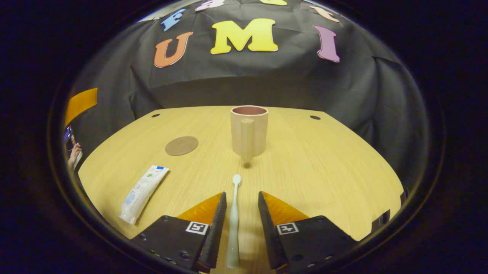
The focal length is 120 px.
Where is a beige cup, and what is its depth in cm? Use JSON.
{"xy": [251, 139], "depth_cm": 20.7}
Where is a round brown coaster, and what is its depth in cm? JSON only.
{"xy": [183, 144], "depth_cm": 30.4}
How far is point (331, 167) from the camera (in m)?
0.22
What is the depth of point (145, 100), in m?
0.62
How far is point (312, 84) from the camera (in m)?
0.52
